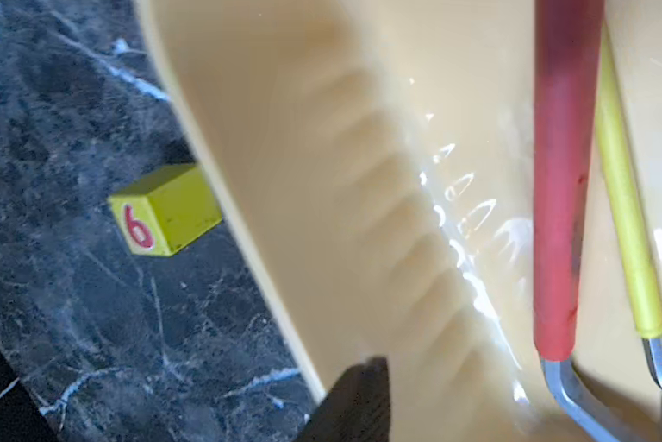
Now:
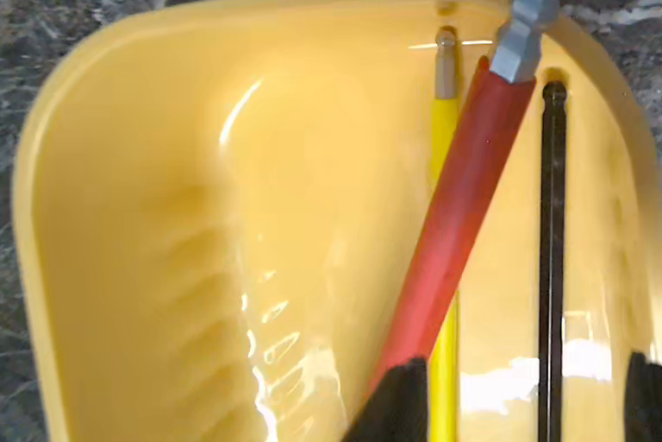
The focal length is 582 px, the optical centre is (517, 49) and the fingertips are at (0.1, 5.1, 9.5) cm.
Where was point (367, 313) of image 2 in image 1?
[534, 142]
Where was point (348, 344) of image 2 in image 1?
[520, 177]
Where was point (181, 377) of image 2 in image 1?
[358, 220]
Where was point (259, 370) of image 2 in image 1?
[441, 208]
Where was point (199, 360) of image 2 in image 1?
[375, 203]
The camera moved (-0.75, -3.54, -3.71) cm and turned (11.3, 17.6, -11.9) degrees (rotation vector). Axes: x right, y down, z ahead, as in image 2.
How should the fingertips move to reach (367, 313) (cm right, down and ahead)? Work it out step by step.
Match in image 1: (534, 142)
Lens distortion: small, but non-square pixels can throw off triangulation
Estimated depth ≈ 21.2 cm
Right of the camera ≈ -5.5 cm
Down from the camera ≈ 9.0 cm
Offset = (right, down, depth) - fingertips = (-5.5, 9.0, 21.2) - (0.1, 5.1, 9.5) = (-5.6, 3.9, 11.7) cm
Would the fingertips close on that exact spot? no
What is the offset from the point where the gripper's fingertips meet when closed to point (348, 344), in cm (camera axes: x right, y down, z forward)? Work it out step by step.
Match in image 1: (520, 177)
Lens distortion: small, but non-square pixels can throw off triangulation
Estimated depth ≈ 21.4 cm
Right of the camera ≈ -6.2 cm
Down from the camera ≈ 10.1 cm
Offset = (right, down, depth) - fingertips = (-6.2, 10.1, 21.4) - (0.1, 5.1, 9.5) = (-6.3, 5.0, 11.9) cm
Would the fingertips close on that exact spot? no
